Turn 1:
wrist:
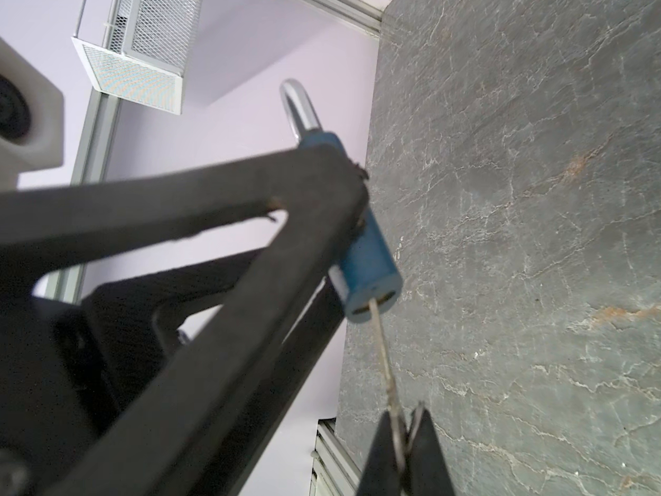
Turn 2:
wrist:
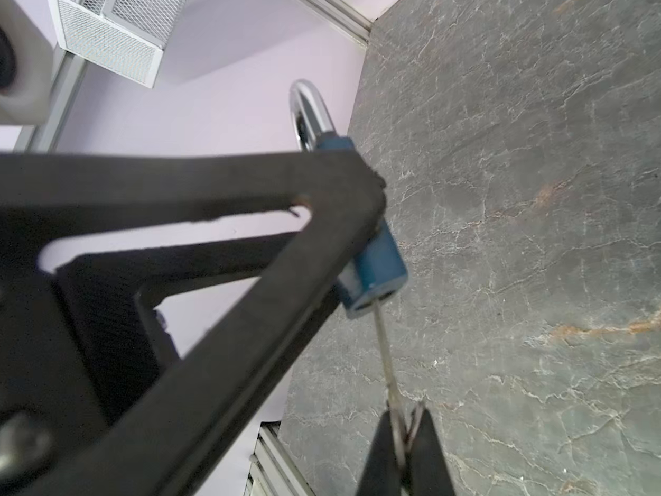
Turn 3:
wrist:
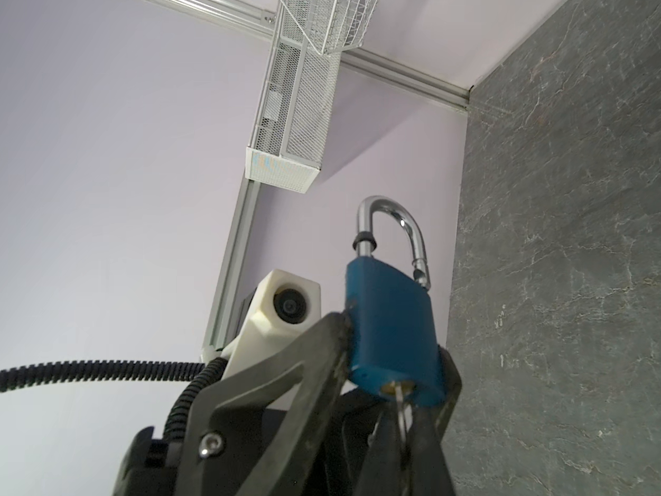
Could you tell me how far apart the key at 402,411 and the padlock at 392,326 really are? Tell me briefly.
About 0.022 m.
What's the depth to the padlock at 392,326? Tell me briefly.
0.108 m or so.
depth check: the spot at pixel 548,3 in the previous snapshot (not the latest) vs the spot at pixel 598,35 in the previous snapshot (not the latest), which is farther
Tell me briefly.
The spot at pixel 548,3 in the previous snapshot (not the latest) is more distant.
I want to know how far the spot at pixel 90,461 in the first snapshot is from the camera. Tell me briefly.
Looks like 0.055 m.
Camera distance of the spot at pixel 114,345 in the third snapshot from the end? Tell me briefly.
Looks like 0.111 m.
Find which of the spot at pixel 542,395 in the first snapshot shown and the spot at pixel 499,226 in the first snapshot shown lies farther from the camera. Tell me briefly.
The spot at pixel 499,226 in the first snapshot shown lies farther out.
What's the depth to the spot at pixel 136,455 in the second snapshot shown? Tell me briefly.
The spot at pixel 136,455 in the second snapshot shown sits about 0.055 m away.
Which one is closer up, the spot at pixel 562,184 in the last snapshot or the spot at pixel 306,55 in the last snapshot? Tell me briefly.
The spot at pixel 562,184 in the last snapshot, I think.
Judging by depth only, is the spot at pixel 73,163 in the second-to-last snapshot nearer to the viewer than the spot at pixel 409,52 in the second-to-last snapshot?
yes
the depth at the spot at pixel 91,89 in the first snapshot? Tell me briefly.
I'd estimate 0.565 m.
